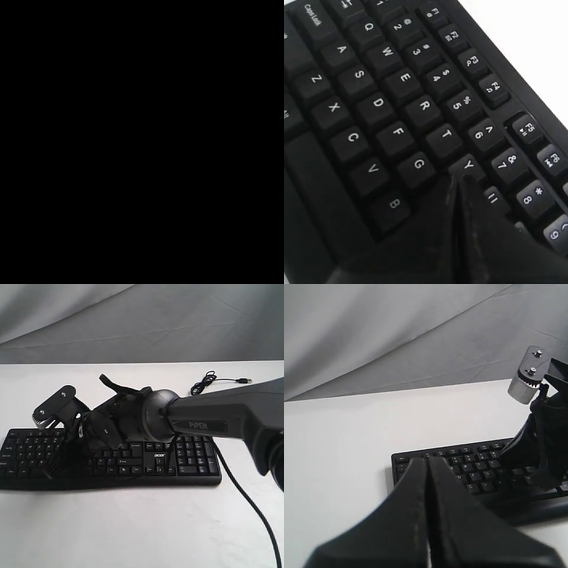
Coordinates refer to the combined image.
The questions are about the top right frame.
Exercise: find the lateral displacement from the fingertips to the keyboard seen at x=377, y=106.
Best guess: 0.039 metres left.
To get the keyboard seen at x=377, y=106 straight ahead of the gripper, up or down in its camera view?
It's up.
